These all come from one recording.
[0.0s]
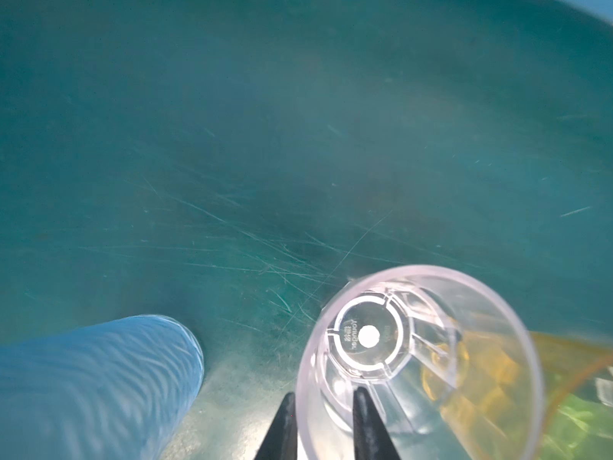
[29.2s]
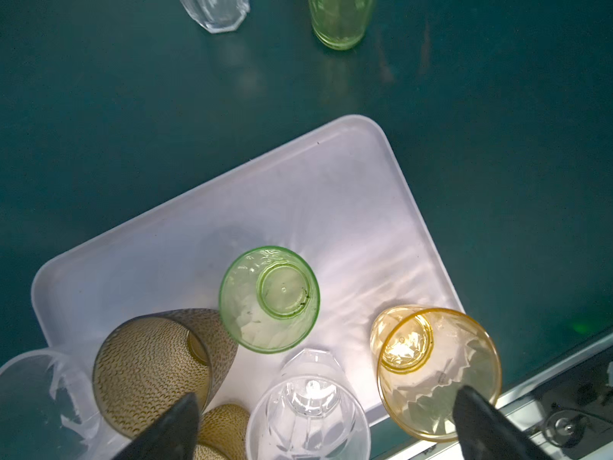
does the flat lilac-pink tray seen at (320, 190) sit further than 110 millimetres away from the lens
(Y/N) Y
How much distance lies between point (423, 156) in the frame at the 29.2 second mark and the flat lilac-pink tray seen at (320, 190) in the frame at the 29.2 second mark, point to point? Roughly 113 millimetres.
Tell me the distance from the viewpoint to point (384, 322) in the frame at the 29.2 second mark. Somewhere near 248 millimetres.
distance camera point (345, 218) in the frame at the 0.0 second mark It's 173 millimetres away.
